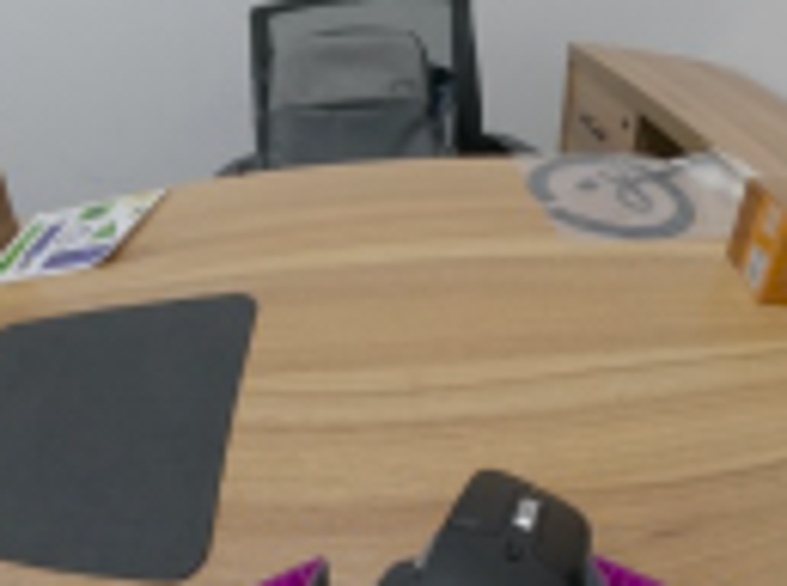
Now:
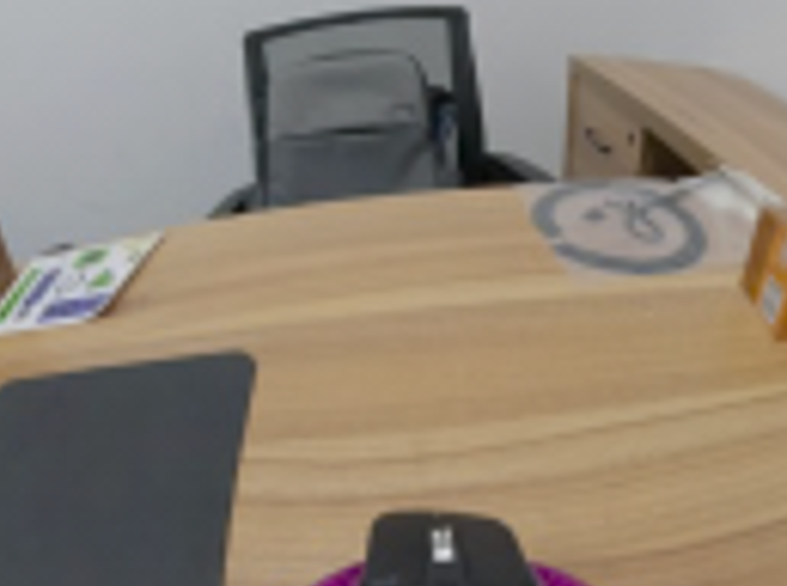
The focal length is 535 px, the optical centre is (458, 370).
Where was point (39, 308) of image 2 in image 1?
[40, 259]
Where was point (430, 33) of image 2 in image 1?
[433, 14]
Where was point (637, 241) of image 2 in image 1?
[628, 209]
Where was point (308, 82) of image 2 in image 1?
[312, 56]
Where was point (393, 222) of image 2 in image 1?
[393, 184]
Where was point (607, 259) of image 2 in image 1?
[598, 224]
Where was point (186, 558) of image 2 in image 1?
[181, 482]
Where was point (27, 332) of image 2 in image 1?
[27, 281]
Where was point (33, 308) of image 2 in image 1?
[34, 259]
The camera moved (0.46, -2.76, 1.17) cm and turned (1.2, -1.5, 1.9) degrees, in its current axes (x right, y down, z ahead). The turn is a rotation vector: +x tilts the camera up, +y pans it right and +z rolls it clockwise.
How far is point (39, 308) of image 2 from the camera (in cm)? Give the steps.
Match in image 1: (40, 259)
Lens distortion: too large to triangulate
Estimated depth ≈ 40.2 cm
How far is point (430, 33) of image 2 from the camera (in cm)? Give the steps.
Match in image 1: (433, 14)
Lens distortion: too large to triangulate
Estimated depth ≈ 85.4 cm
